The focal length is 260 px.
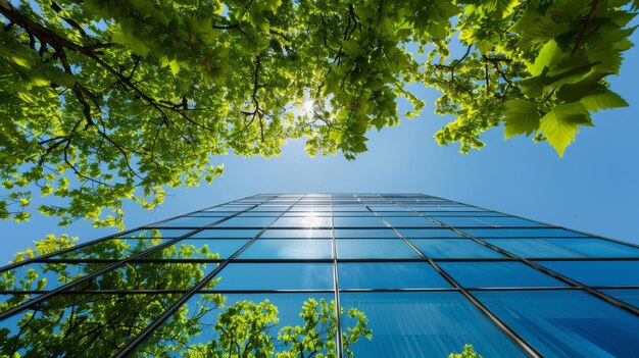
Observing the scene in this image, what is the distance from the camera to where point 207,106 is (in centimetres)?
864

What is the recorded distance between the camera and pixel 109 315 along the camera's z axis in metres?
3.69

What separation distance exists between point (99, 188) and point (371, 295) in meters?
10.4

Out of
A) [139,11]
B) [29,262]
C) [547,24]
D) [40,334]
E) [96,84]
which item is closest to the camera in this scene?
[547,24]

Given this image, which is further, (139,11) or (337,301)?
(337,301)

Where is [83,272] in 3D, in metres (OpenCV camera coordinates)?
(-4.05, 1.61, 4.54)

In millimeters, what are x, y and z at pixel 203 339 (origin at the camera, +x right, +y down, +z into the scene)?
(-1498, 2072, 3422)

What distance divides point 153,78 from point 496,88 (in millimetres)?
11005

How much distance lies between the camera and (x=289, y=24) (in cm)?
749

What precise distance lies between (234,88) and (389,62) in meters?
6.92

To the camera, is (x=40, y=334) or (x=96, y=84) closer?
(x=40, y=334)

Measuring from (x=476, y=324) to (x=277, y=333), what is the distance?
8.73 ft

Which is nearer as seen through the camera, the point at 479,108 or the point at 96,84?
the point at 96,84

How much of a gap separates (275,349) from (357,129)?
9.54 ft

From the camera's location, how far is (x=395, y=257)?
5.51 m

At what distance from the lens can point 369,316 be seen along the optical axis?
3729mm

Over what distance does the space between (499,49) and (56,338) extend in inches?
466

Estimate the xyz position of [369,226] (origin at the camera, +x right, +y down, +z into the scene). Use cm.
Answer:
(152, 148, 814)

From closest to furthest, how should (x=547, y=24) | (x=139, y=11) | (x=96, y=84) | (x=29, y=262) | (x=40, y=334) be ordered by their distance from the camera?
(x=547, y=24), (x=139, y=11), (x=40, y=334), (x=29, y=262), (x=96, y=84)

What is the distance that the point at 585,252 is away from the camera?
588 cm

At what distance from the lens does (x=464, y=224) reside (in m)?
8.43

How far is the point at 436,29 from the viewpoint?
2098mm

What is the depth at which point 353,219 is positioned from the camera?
9141 mm
